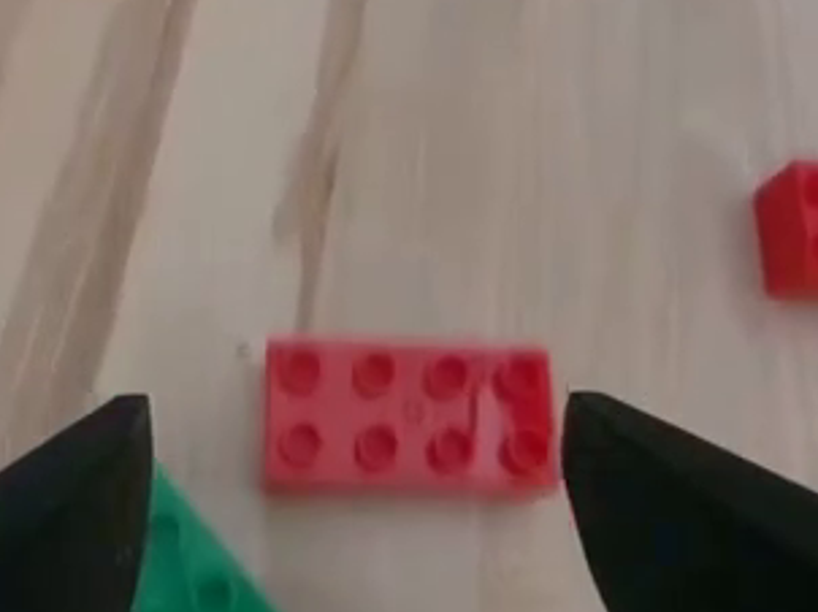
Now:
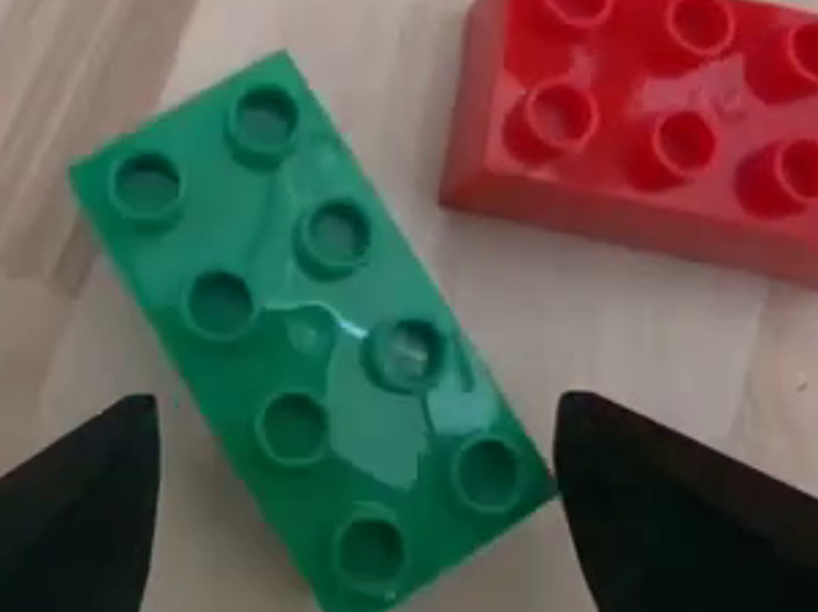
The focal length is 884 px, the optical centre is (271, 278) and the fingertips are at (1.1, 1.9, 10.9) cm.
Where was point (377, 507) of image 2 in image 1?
out of view
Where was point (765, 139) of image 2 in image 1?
[434, 428]
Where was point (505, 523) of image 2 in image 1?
out of view
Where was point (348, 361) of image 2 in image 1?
out of view
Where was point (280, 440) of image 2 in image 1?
out of view
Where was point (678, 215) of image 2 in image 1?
[390, 485]
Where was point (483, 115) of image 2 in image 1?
[265, 444]
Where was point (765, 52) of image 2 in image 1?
[422, 378]
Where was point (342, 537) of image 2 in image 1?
out of view
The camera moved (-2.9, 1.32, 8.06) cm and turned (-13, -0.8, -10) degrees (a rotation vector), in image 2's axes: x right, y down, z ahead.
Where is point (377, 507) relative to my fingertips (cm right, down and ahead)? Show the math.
In image 1: out of view, so can't triangulate
Estimated depth ≈ 10.0 cm
Right of the camera = (x - centre x) * depth / focal length = (377 - 271) * 10.0 / 884 = 1.2 cm
Down from the camera = (y - centre y) * depth / focal length = (507 - 278) * 10.0 / 884 = 2.6 cm
Offset = (right, down, depth) - fingertips = (1.2, 2.6, 10.0) - (1.1, 1.9, 10.9) = (0.1, 0.7, -0.9) cm
Would the fingertips close on that exact spot? yes
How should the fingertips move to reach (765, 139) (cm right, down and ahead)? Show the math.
In image 1: (434, 428)
Lens distortion: small
With the camera's turn undone = (434, 428) rotated by (13, 0.8, 10) degrees = (433, 254)
Shift in x = 433 - 765 = -332 px
Pixels from centre = 433 - 271 = 162 px
Depth = (focal length * move right - pixels from centre * move ahead) / shift = (884 * (-2.9) - 162 * 8.06) / (-332) = (-2563.6 - 1305.72) / (-332) = -3869.32 / (-332) = 11.7 cm
Right of the camera = (x - centre x) * depth / focal length = (765 - 271) * 11.7 / 884 = 6.5 cm
Down from the camera = (y - centre y) * depth / focal length = (139 - 278) * 11.7 / 884 = -1.8 cm
Offset = (right, down, depth) - fingertips = (6.5, -1.8, 11.7) - (1.1, 1.9, 10.9) = (5.4, -3.7, 0.8) cm
Would the fingertips close on that exact spot? no
